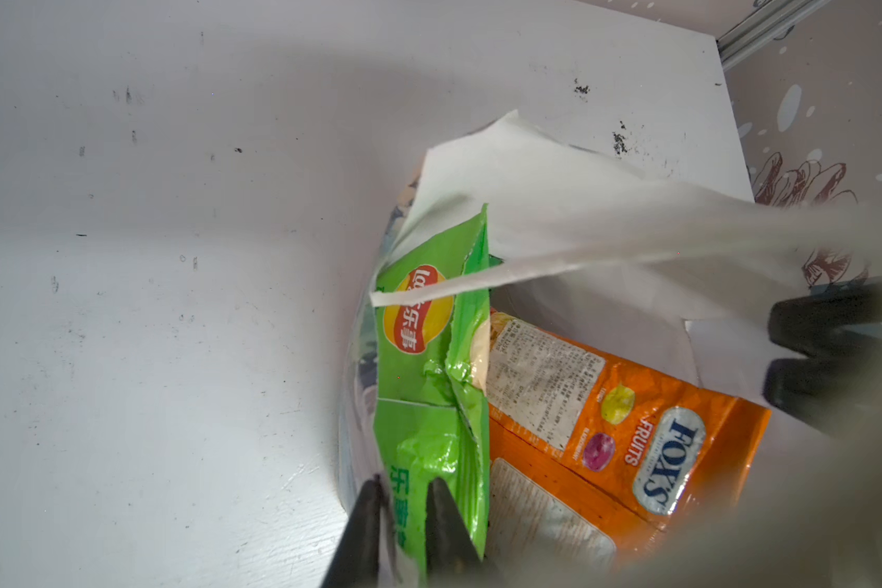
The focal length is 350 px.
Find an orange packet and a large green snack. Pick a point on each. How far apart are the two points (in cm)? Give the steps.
Orange packet: pixel (660, 440), depth ≈ 15.4 cm
Large green snack: pixel (430, 427), depth ≈ 14.1 cm
Gap in the image plane ≈ 10.2 cm
Depth gap = 15.4 − 14.1 = 1.3 cm
Distance = √(gap in the image plane² + depth gap²) = √(10.2² + 1.3²) = 10.3 cm
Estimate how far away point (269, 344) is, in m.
0.317
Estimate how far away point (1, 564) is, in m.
0.242
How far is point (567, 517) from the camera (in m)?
0.168
